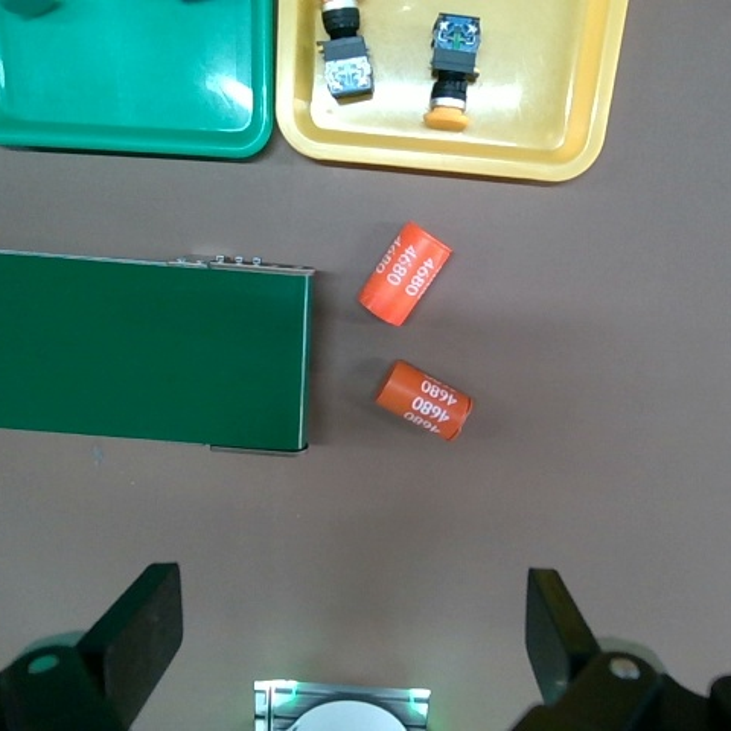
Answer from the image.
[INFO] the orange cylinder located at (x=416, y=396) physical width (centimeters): 4.5
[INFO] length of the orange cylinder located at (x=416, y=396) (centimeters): 7.9
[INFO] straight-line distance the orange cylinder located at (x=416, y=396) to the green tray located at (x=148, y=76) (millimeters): 349
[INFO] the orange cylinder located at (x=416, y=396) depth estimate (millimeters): 519
